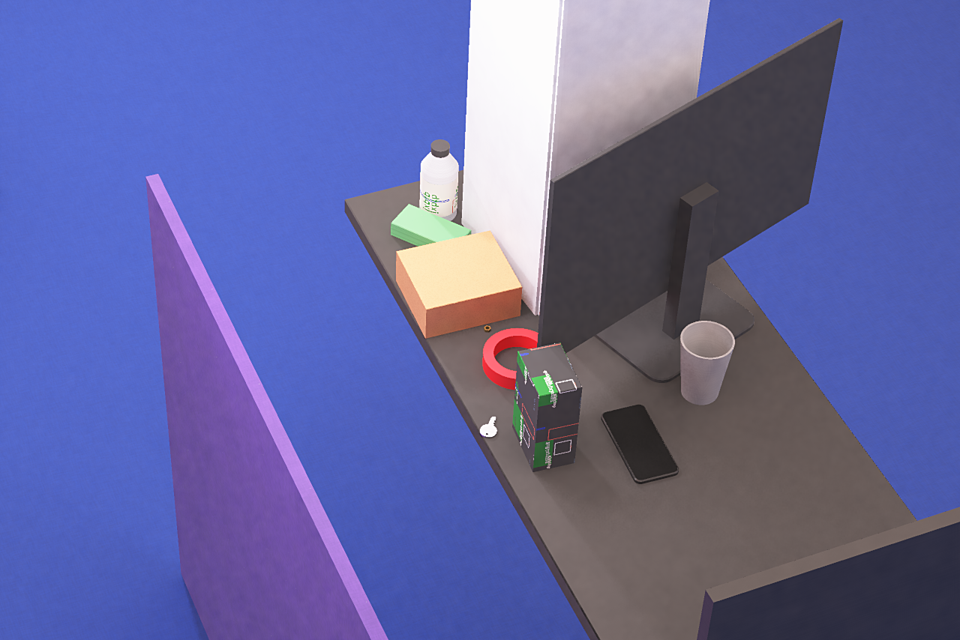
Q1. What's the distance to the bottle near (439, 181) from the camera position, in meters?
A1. 3.47 m.

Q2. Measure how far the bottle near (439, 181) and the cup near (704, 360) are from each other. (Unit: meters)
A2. 0.56 m.

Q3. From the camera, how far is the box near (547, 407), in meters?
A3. 3.06 m.

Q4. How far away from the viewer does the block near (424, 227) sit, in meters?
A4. 3.48 m.

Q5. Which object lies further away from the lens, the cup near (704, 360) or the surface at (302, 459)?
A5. The surface at (302, 459).

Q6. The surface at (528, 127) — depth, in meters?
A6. 3.19 m.

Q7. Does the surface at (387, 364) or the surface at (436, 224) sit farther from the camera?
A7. The surface at (387, 364).

